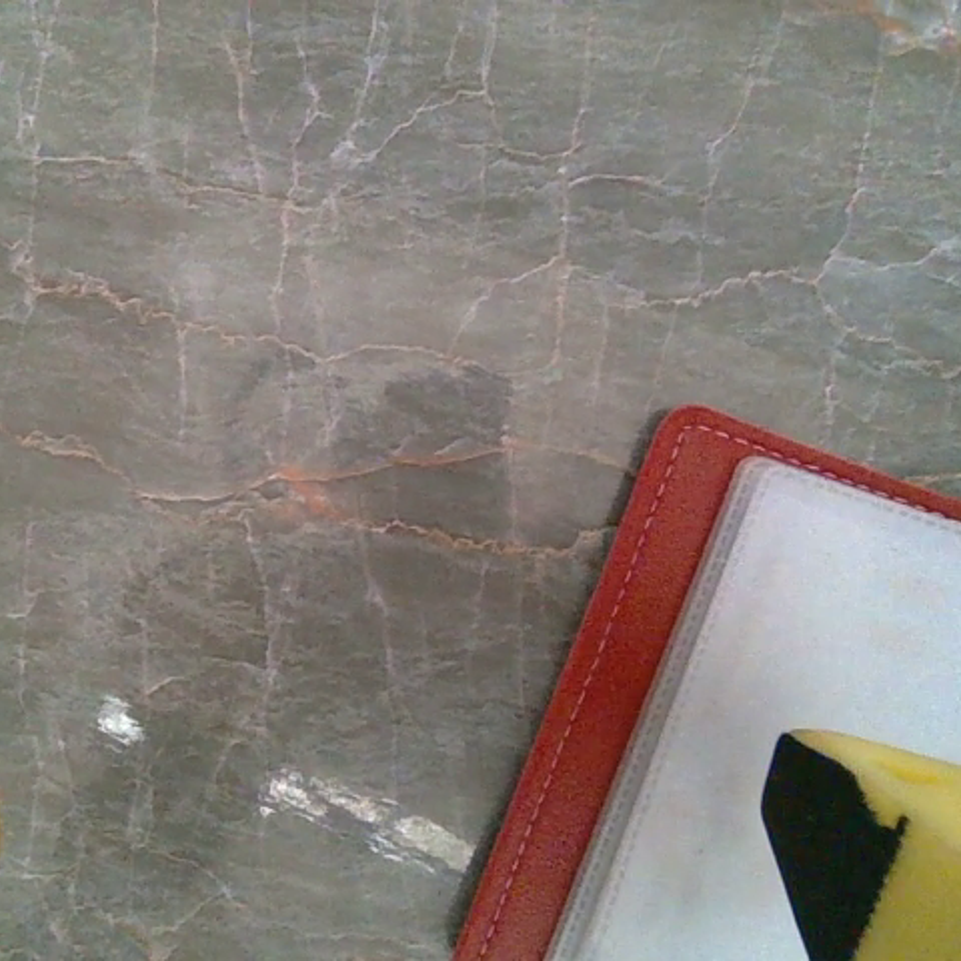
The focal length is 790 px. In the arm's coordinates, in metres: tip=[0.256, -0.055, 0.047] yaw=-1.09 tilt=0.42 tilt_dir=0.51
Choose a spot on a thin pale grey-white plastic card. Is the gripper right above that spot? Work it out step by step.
Thin pale grey-white plastic card: pixel (853, 611)
Spot straight below the gripper: (382, 681)
Gap right in the image ≈ 0.074 m
Gap up in the image ≈ 0.012 m
Image right, in the arm's axes = (cos(yaw), sin(yaw)) = (cos(-1.09), sin(-1.09)) = (0.462, -0.887)
Image up, in the arm's axes = (-sin(yaw), cos(yaw)) = (0.887, 0.462)
Move = gap right × image right + gap up × image up = 0.074 × (0.462, -0.887) + 0.012 × (0.887, 0.462) = (0.045, -0.060) m
Goal = tip + move = (0.256, -0.055) + (0.045, -0.060) = (0.301, -0.115) m
Distance to move = √(0.045² + (-0.060)²) = 0.075 m
Lined up (within 0.02 m)? 0.075 ≥ 0.02, so no
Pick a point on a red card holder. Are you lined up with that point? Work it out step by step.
Red card holder: pixel (699, 449)
Spot straight below the gripper: (382, 681)
Gap right in the image ≈ 0.053 m
Gap up in the image ≈ 0.038 m
Image right, in the arm's axes = (cos(yaw), sin(yaw)) = (cos(-1.09), sin(-1.09)) = (0.462, -0.887)
Image up, in the arm's axes = (-sin(yaw), cos(yaw)) = (0.887, 0.462)
Move = gap right × image right + gap up × image up = 0.053 × (0.462, -0.887) + 0.038 × (0.887, 0.462) = (0.058, -0.029) m
Goal = tip + move = (0.256, -0.055) + (0.058, -0.029) = (0.314, -0.084) m
Distance to move = √(0.058² + (-0.029)²) = 0.065 m
Lined up (within 0.02 m)? 0.065 ≥ 0.02, so no
